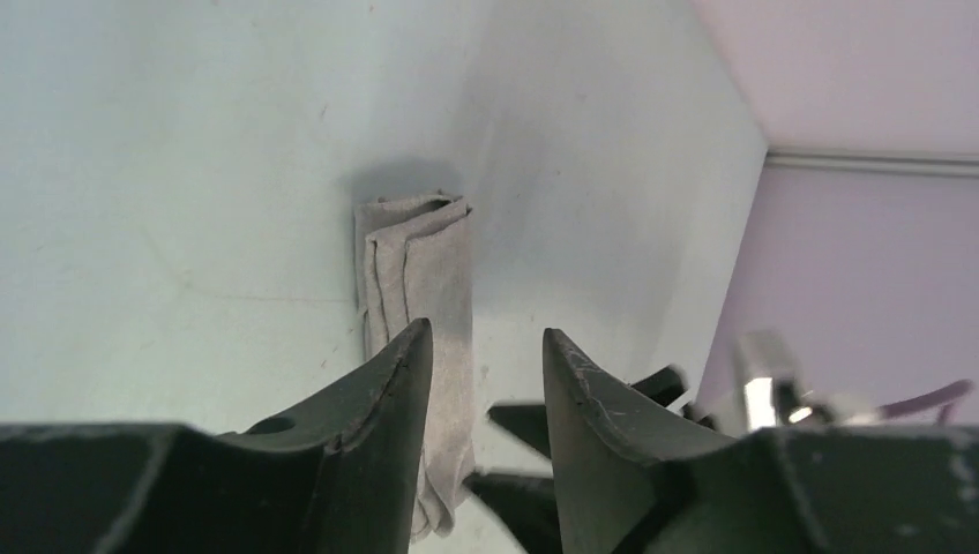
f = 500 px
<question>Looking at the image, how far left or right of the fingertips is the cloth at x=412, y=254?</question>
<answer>Left: 4.6 cm.</answer>
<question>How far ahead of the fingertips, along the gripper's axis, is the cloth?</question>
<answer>About 12.3 cm.</answer>
